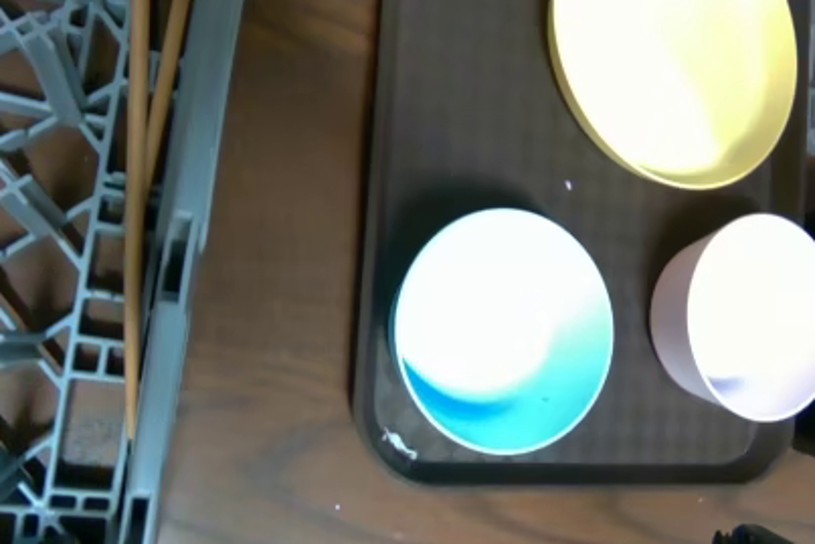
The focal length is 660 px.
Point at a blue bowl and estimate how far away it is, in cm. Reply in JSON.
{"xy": [502, 310], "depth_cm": 36.5}
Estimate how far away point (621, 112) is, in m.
0.40
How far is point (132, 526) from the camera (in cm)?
21.9
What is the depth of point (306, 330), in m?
0.34
